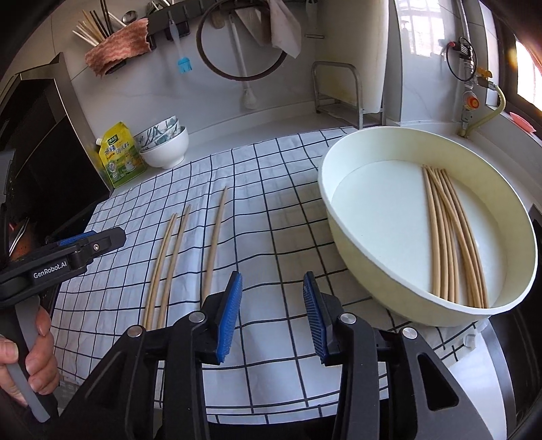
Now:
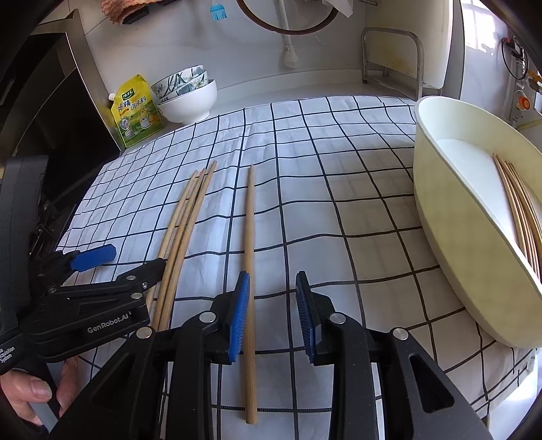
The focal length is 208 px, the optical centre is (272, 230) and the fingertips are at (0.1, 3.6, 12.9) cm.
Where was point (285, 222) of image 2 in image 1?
[237, 248]
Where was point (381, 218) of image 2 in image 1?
[305, 240]
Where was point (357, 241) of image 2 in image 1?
[285, 257]
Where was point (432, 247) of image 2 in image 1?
[341, 255]
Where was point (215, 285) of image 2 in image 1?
[195, 294]
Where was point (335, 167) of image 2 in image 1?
[276, 203]
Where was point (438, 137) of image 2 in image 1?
[363, 165]
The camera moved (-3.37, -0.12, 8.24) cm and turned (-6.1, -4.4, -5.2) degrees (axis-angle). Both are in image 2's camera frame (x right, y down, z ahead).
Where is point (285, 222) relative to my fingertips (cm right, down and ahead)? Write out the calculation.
In image 1: (237, 248)
Lens distortion: small
Corrected for the turn = (237, 248) rotated by (6.1, 4.4, 5.2) degrees = (253, 223)
Shift in x = 253 − 285 = -32 px
Pixels from centre = 253 − 272 = -19 px
Depth = (focal length × move right − pixels from centre × move ahead) ÷ shift = (208 × (-3.37) − (-19) × 8.24) ÷ (-32) = (-700.96 − (-156.56)) ÷ (-32) = -544.4 ÷ (-32) = 17.0 cm
Right of the camera = (x − centre x) × depth ÷ focal length = (285 − 272) × 17.0 ÷ 208 = 1.1 cm
Down from the camera = (y − centre y) × depth ÷ focal length = (222 − 230) × 17.0 ÷ 208 = -0.7 cm
Offset = (right, down, depth) − fingertips = (1.1, -0.7, 17.0) − (0.1, 3.6, 12.9) = (1.0, -4.3, 4.1) cm
Would the fingertips close on that exact spot? no
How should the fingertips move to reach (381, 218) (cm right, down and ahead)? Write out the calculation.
In image 1: (305, 240)
Lens distortion: too large to triangulate
Estimated depth ≈ 15.6 cm
Right of the camera ≈ 9.1 cm
Down from the camera ≈ -1.0 cm
Offset = (right, down, depth) − fingertips = (9.1, -1.0, 15.6) − (0.1, 3.6, 12.9) = (9.0, -4.6, 2.7) cm
Would the fingertips close on that exact spot? no
